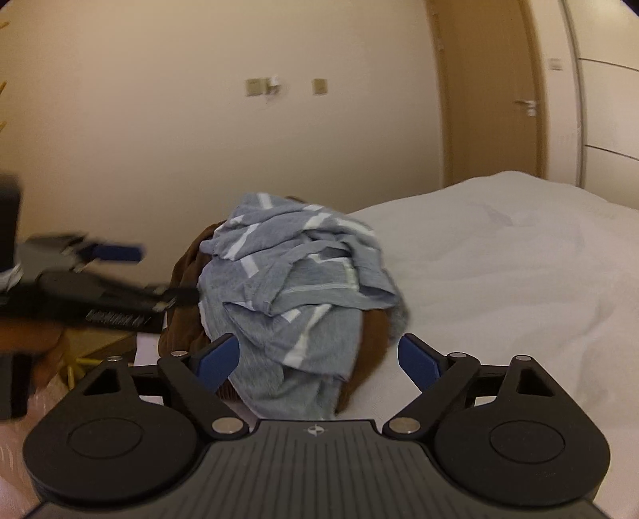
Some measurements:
What is the distance between the camera and pixel [147, 130] in cm?
100.4 cm.
Depth of pixel [395, 300] from the viewer in cm?
29.0 cm.
Is pixel [181, 329] at a shallower depth than pixel [396, 116]? Yes or no?
Yes.
Is pixel [412, 509] more distant from the camera than 2.1 cm? Yes or no?
Yes.
